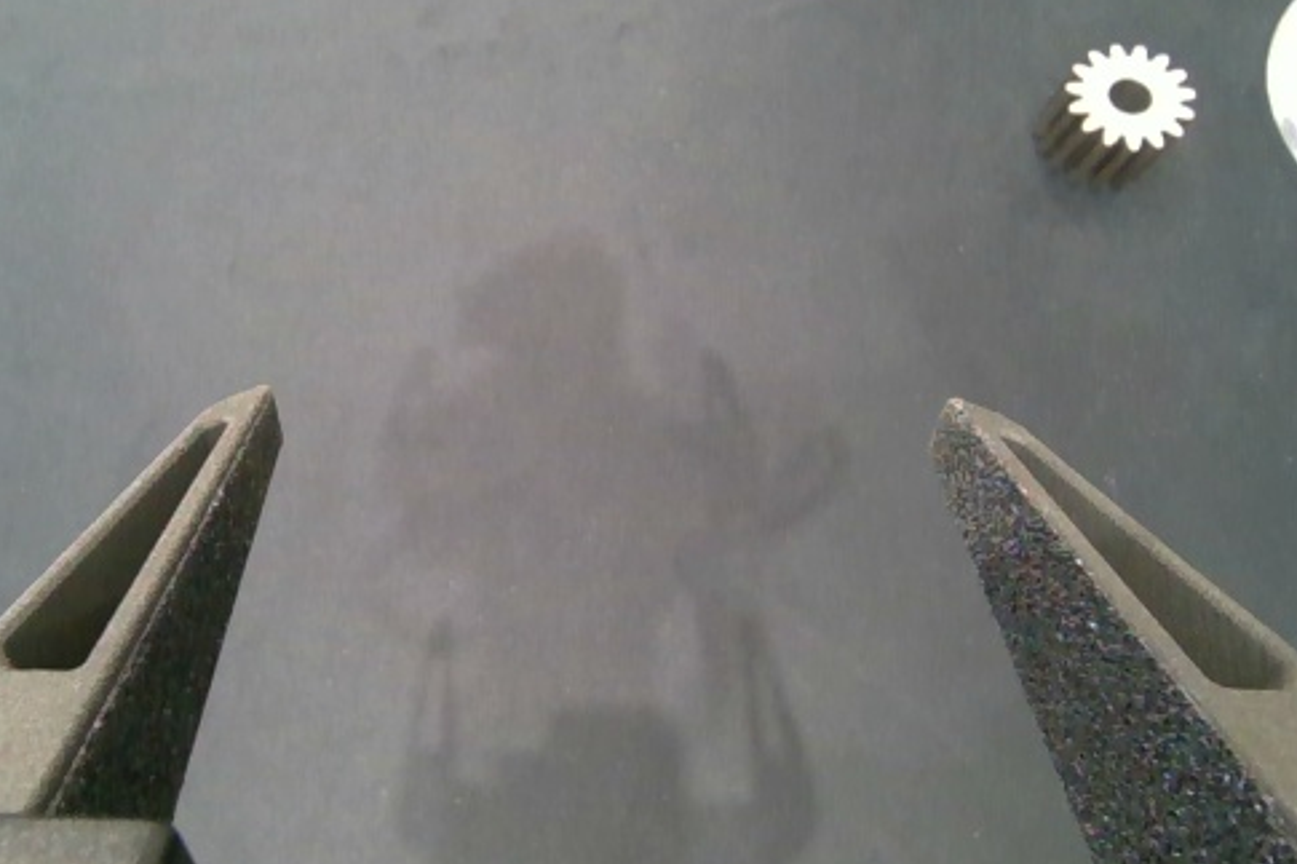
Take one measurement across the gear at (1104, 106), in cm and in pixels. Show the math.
Physical size ~ 3.9 cm
Edges: (1072, 78), (1159, 153)
Apparent size = sqrt((1159 - 1072)**2 + (153 - 78)**2) = 115 px
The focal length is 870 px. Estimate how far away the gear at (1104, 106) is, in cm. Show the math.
Depth = focal length * physical size / apparent size = 870 * 3.9 / 115 = 29.5 cm
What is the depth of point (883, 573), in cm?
29.4
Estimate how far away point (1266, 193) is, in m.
0.32
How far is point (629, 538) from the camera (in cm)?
30.2
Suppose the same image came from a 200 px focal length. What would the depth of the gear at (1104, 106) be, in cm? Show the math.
Depth = focal length * physical size / apparent size = 200 * 3.9 / 115 = 6.8 cm
